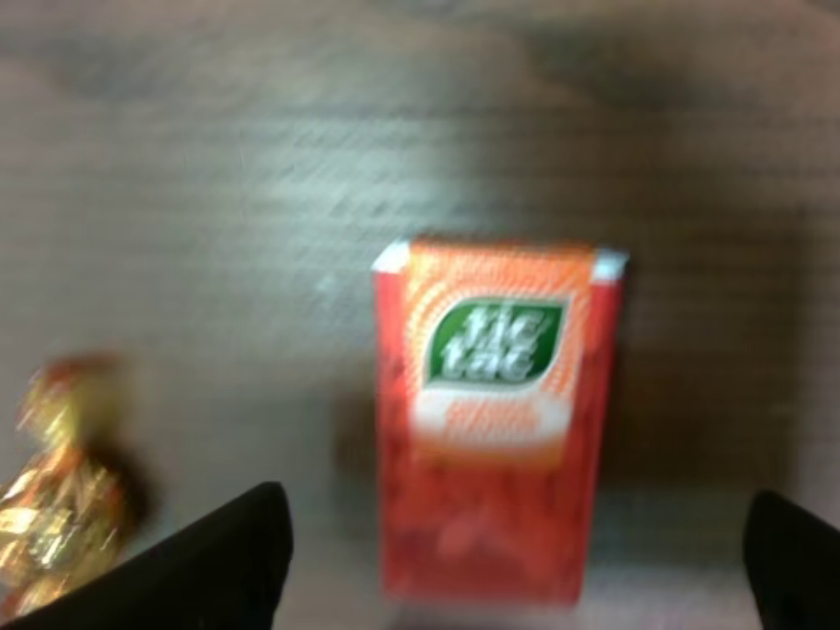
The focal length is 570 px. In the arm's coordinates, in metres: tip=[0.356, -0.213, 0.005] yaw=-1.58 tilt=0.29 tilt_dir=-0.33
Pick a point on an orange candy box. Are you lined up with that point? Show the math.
Orange candy box: at (497, 412)
Where the gripper would land: (506, 520)
Error right in the picture ≈ -0.002 m
Error up in the picture ≈ 0.020 m
Picture right, in the arm's axes = (cos(yaw), sin(yaw)) = (cos(-1.58), sin(-1.58)) = (-0.009, -1.000)
Picture up, in the arm's axes = (-sin(yaw), cos(yaw)) = (1.000, -0.009)
Move = error right · picture right + error up · picture up = -0.002 · (-0.009, -1.000) + 0.020 · (1.000, -0.009) = (0.020, 0.002) m
Goal = tip + move = (0.356, -0.213) + (0.020, 0.002) = (0.376, -0.211) m
Length of the move = √(0.020² + 0.002²) = 0.02010 m
Lined up (within 0.02 m)? 0.02010 ≥ 0.02, so no
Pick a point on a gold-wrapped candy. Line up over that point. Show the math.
Gold-wrapped candy: at (55, 490)
Where the gripper would land: (506, 520)
Error right in the picture ≈ -0.082 m
Error up in the picture ≈ 0.002 m
Picture right, in the arm's axes = (cos(yaw), sin(yaw)) = (cos(-1.58), sin(-1.58)) = (-0.009, -1.000)
Picture up, in the arm's axes = (-sin(yaw), cos(yaw)) = (1.000, -0.009)
Move = error right · picture right + error up · picture up = -0.082 · (-0.009, -1.000) + 0.002 · (1.000, -0.009) = (0.003, 0.082) m
Goal = tip + move = (0.356, -0.213) + (0.003, 0.082) = (0.359, -0.131) m
Length of the move = √(0.003² + 0.082²) = 0.082 m
Lined up before moving (within 0.02 m)? 0.082 ≥ 0.02, so no
